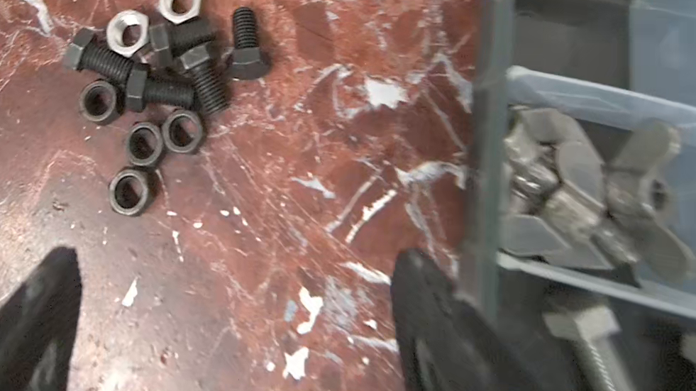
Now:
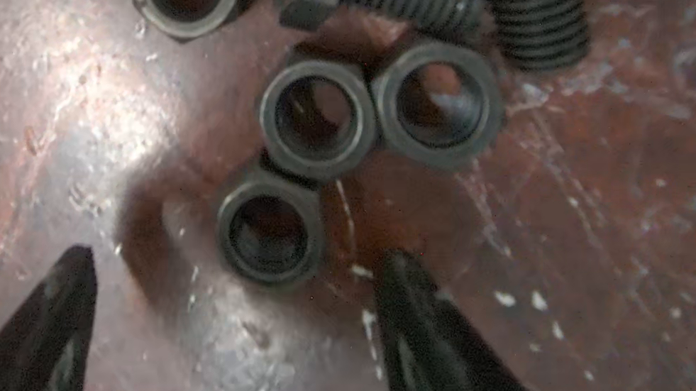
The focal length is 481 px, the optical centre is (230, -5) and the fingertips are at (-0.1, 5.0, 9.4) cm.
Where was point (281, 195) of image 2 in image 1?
[132, 174]
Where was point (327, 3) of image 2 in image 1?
[138, 100]
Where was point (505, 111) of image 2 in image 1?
[213, 135]
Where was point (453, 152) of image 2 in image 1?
[187, 146]
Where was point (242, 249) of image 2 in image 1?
[119, 201]
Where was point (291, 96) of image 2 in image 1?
[135, 137]
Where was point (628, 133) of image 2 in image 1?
[256, 137]
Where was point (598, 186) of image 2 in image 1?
[249, 159]
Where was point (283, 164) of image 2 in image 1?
[134, 164]
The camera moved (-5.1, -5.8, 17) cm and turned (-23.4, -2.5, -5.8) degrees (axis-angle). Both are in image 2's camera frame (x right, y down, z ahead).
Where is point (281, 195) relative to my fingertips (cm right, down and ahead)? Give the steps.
Match in image 1: (132, 174)
Lens distortion: small
Without the rotation = (132, 174) rotated by (23.4, 2.5, 5.8) degrees = (152, -39)
Parallax in y = -39 - 195 = -234 px
Pixels from centre = -39 - (-5) = -34 px
Depth = (focal length · move down - pixels from centre · move ahead) / parallax = (481 · (-5.8) - (-34) · 17) / (-234) = (-2789.8 - (-578)) / (-234) = -2211.8 / (-234) = 9.5 cm
Right of the camera ≈ 1.0 cm
Down from the camera ≈ 3.7 cm
From the fingertips = (right, down, depth) - fingertips = (1.0, 3.7, 9.5) - (-0.1, 5.0, 9.4) = (1.1, -1.3, 0.1) cm
Would closing now pinch that exact spot? maybe
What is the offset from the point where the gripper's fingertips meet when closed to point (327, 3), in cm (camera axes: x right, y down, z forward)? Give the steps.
Match in image 1: (138, 100)
Lens distortion: small
Without the rotation = (138, 100) rotated by (23.4, 2.5, 5.8) degrees = (160, -108)
Parallax in x = 160 - 327 = -167 px
Pixels from centre = 160 - 230 = -70 px
Depth = (focal length · move right - pixels from centre · move ahead) / parallax = (481 · (-5.1) - (-70) · 17) / (-167) = (-2453.1 - (-1190)) / (-167) = -1263.1 / (-167) = 7.6 cm
Right of the camera = (x - centre x) · depth / focal length = (327 - 230) · 7.6 / 481 = 1.5 cm
Down from the camera = (y - centre y) · depth / focal length = (3 - (-5)) · 7.6 / 481 = 0.1 cm
From the fingertips = (right, down, depth) - fingertips = (1.5, 0.1, 7.6) - (-0.1, 5.0, 9.4) = (1.6, -4.9, -1.8) cm
Would closing now pinch that exact spot? no
